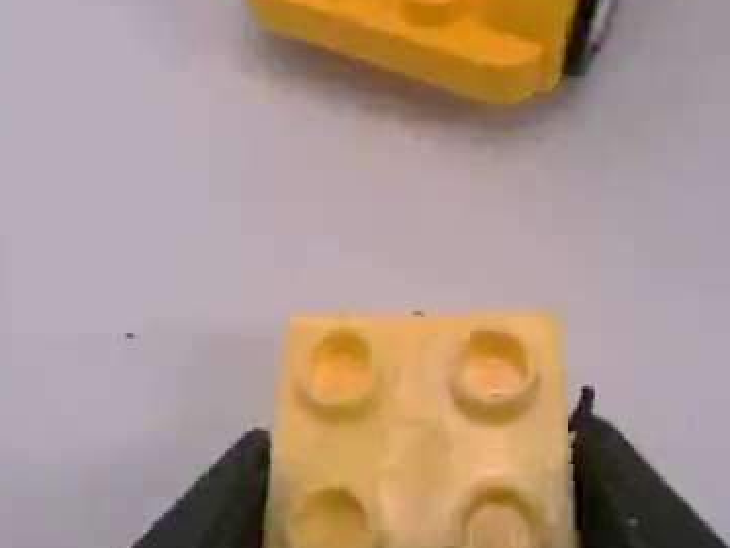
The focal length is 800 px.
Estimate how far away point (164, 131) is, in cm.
13.4
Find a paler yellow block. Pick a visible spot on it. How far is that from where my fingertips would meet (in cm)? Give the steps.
Where the fingertips would meet: at (426, 467), depth ≈ 9.5 cm
Paler yellow block: at (420, 538), depth ≈ 8.1 cm
Forward = object depth - fingertip depth = 8.1 - 9.5 = -1.4 cm
Right of the fingertips ≈ -0.1 cm
Down from the fingertips ≈ 0.2 cm
Total distance = √(forward² + right² + down²) = √((-1.4)² + (-0.1)² + 0.2²) = 1.4 cm
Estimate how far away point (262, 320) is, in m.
0.12
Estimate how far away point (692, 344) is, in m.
0.11
